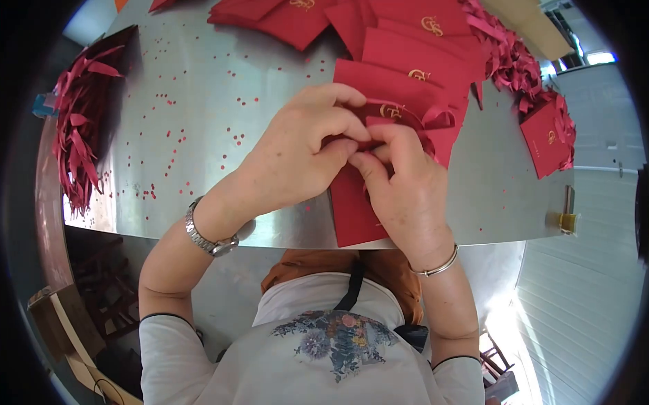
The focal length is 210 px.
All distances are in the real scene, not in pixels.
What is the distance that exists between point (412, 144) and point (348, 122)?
5.2 centimetres

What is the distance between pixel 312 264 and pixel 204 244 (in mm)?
250

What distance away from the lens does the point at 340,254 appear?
1.386ft

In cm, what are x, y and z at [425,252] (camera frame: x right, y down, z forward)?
(9.2, 4.5, 17.2)

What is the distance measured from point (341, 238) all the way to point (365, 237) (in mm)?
30

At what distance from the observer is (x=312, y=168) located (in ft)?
0.48

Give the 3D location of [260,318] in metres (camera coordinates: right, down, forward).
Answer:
(-0.128, 0.225, 0.353)

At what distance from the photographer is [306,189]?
0.15 meters

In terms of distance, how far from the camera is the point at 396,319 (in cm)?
33.6

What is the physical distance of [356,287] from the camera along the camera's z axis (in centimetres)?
35.1

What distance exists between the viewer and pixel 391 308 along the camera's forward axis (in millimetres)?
348

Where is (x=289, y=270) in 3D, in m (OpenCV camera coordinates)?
(-0.069, 0.130, 0.388)

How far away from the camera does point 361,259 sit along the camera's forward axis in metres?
0.47

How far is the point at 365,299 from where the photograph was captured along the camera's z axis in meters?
0.34

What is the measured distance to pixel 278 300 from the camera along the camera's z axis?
1.162 feet
